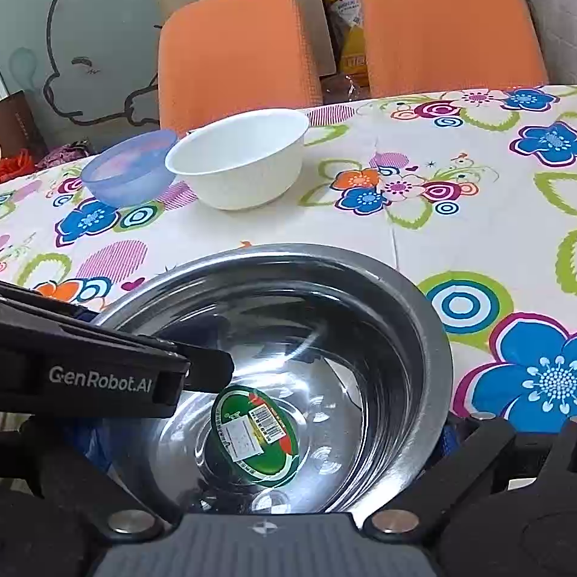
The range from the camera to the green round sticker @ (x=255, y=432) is 14.6 centimetres.
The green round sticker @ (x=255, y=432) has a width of 2.5 centimetres.
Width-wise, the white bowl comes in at 8.9 centimetres.
